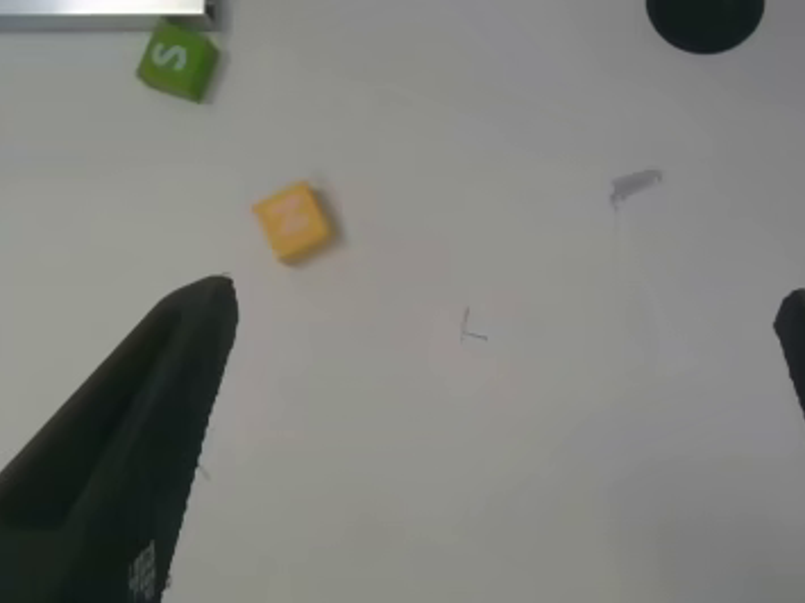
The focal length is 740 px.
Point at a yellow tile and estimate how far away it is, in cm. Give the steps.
Position in the image: (289, 214)
Edge pixels: (279, 193), (308, 251)
Size in pixels = sqrt((308 - 279)^2 + (251 - 193)^2) = 65 px
Actual size ≈ 3.2 cm
Depth = focal length * actual size / size in pixels = 740 * 3.2 / 65 = 36.4 cm
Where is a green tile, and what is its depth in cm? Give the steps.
Position in the image: (178, 60)
Edge pixels: (145, 49), (211, 73)
Size in pixels = sqrt((211 - 145)^2 + (73 - 49)^2) = 70 px
Actual size ≈ 3.3 cm
Depth = focal length * actual size / size in pixels = 740 * 3.3 / 70 = 34.9 cm
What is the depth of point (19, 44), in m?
0.38
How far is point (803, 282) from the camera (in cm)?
35.0
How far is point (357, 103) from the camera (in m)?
0.37
